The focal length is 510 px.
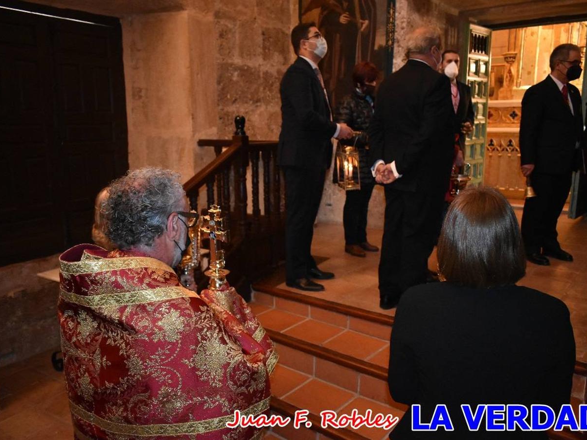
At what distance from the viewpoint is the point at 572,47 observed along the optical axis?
13.0 ft

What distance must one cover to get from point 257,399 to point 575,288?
2.91m

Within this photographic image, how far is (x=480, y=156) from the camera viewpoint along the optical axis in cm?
652

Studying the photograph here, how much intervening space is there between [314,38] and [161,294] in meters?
2.53

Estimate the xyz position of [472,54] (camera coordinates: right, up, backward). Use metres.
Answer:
(2.13, 1.97, -6.08)

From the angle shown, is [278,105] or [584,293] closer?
[584,293]

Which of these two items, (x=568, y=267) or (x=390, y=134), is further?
(x=568, y=267)

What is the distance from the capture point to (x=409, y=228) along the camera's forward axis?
10.2 feet

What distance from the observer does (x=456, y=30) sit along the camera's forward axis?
5.98 m

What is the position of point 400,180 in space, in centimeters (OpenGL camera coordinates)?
(64, 24, -309)

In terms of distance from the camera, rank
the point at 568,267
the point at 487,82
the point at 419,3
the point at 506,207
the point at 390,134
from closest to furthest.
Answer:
the point at 506,207
the point at 390,134
the point at 568,267
the point at 419,3
the point at 487,82

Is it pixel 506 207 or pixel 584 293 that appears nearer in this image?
pixel 506 207

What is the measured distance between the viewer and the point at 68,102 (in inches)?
180

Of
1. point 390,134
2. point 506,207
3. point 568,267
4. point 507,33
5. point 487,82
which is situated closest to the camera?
point 506,207

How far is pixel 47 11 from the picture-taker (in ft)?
14.2

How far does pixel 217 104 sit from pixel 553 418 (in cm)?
432

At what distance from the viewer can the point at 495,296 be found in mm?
1292

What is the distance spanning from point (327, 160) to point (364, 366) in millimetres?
1536

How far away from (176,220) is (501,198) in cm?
96

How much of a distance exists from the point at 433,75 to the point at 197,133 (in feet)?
8.51

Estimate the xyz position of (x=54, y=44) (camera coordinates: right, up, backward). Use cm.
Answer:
(-205, 151, -441)

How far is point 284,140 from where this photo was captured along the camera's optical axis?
11.9 ft

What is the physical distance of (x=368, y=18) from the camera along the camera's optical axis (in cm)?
541
